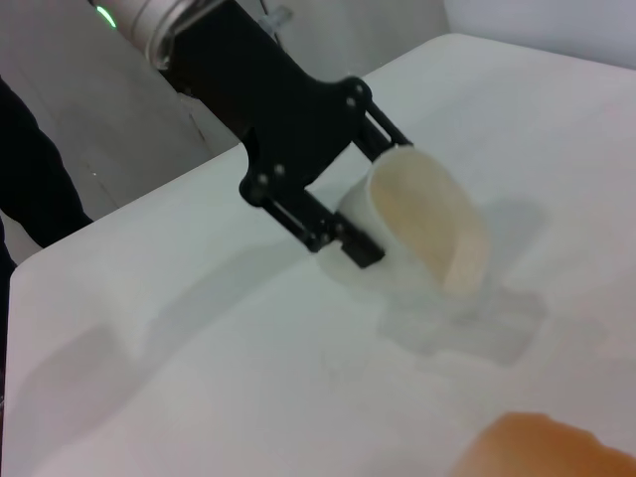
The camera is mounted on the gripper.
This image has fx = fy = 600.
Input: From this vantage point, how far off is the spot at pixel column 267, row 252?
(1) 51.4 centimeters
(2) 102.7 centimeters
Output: 1
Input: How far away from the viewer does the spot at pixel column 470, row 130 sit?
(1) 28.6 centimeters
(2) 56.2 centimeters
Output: 2
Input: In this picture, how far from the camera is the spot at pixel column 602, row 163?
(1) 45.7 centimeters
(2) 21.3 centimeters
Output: 1
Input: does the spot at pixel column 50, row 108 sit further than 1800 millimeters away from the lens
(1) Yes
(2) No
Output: 2
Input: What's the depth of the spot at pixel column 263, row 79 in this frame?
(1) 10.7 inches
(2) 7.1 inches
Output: 1
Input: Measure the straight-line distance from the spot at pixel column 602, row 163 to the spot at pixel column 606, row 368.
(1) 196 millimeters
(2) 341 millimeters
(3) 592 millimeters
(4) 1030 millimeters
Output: 1
